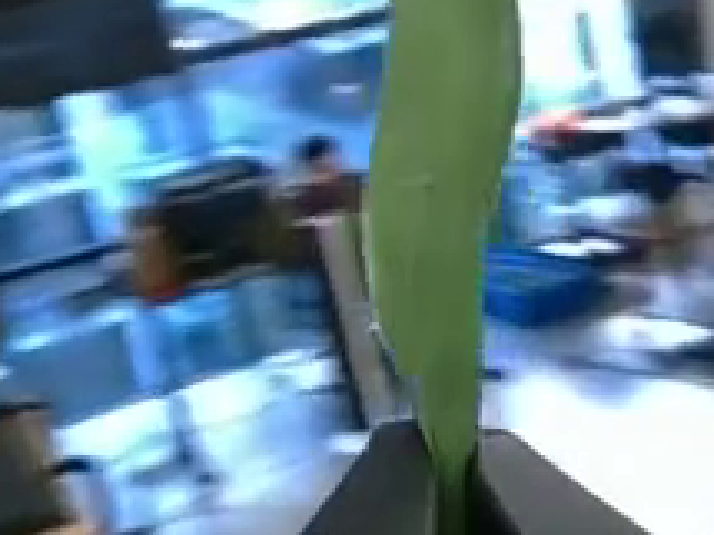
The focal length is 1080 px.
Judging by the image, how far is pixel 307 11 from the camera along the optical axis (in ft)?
17.089

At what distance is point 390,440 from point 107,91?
501.3 cm

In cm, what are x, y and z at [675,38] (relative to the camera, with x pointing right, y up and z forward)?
(133.5, 95.7, 453.7)

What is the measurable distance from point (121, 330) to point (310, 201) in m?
1.038

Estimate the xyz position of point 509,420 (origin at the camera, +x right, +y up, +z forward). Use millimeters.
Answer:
(615, -614, 4335)

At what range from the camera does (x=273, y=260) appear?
4.572 metres

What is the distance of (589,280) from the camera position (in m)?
5.555

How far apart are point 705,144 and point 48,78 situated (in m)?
2.851

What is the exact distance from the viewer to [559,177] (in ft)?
18.176

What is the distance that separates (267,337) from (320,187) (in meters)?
0.807

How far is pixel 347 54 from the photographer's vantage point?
526.8 cm

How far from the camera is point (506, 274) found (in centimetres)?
568.0

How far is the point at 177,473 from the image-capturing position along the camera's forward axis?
14.883 feet

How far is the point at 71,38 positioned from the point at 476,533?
505.7cm

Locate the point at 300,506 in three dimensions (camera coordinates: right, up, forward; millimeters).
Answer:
(-206, -879, 3960)

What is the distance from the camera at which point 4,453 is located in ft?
7.517

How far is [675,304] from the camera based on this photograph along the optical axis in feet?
16.752

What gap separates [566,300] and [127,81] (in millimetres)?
2421

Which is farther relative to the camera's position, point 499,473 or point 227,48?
point 227,48
